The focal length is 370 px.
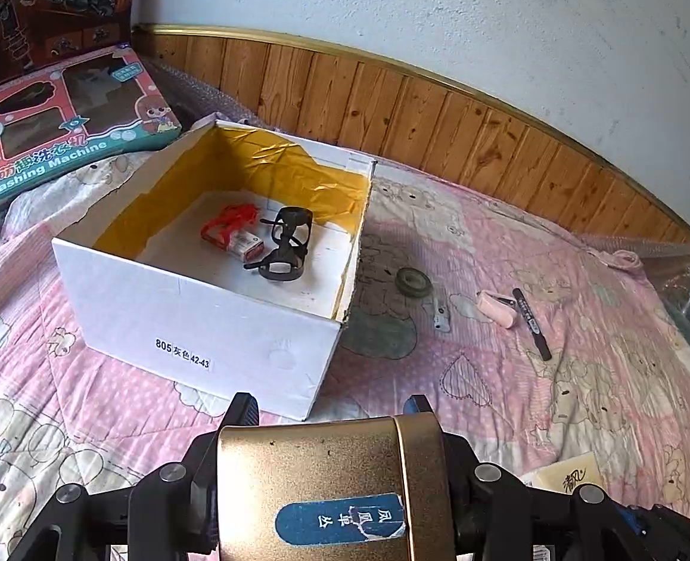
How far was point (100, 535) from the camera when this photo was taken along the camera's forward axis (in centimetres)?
5.5

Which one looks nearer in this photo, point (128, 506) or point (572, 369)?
point (128, 506)

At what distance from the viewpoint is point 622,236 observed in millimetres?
769

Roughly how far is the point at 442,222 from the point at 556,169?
34.7 centimetres

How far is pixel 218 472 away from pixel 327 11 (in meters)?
0.755

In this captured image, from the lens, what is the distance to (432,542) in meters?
0.061

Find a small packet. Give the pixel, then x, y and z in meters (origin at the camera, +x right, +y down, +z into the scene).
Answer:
[232,231], at (-0.133, -0.059, 0.420)

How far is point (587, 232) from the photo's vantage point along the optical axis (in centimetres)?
78.4

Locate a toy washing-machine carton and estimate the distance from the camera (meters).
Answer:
(44, 136), 0.395 meters

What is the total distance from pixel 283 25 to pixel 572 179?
70.3 cm

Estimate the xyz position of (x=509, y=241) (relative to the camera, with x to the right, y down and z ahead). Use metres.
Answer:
(0.323, -0.080, 0.668)

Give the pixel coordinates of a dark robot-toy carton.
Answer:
[33, 5]

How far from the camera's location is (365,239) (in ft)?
1.726

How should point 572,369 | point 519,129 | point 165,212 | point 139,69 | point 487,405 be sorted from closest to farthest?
point 487,405 → point 165,212 → point 572,369 → point 139,69 → point 519,129

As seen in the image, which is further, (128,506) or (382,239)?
(382,239)

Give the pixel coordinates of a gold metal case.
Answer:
(336, 517)

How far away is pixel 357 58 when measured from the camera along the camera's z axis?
622 millimetres

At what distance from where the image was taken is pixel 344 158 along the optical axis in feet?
1.484

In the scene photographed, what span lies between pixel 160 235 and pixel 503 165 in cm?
68.5

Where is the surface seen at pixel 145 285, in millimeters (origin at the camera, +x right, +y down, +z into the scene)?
(-131, 2, 216)

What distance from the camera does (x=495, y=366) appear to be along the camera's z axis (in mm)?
396

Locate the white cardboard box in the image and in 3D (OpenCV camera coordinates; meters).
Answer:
(193, 321), at (-0.101, 0.026, 0.230)
